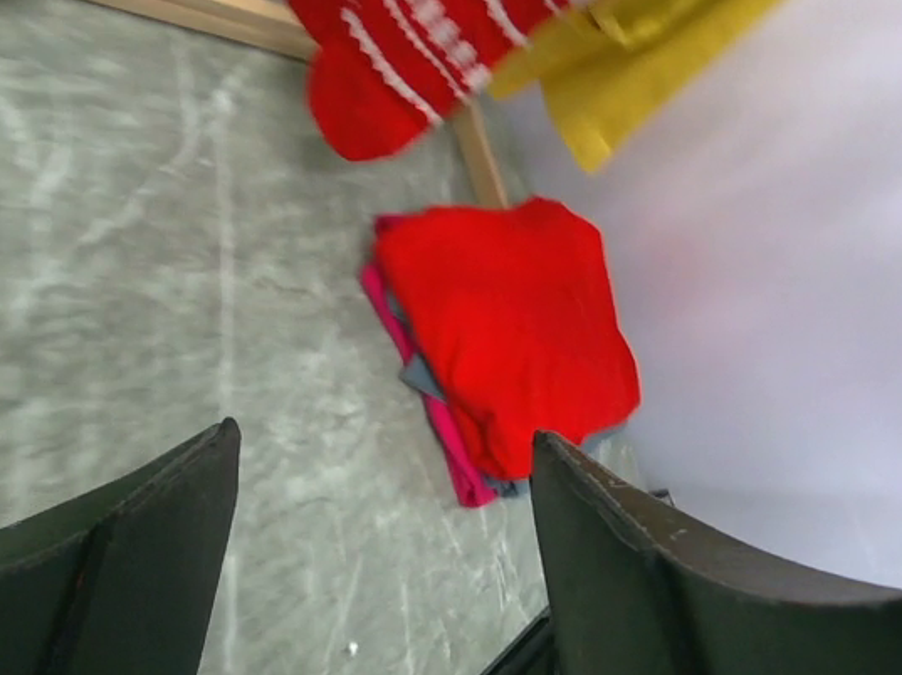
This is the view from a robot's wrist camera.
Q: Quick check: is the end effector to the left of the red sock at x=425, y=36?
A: Yes
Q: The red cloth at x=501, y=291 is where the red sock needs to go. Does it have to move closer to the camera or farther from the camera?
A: farther
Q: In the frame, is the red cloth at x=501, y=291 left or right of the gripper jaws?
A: right
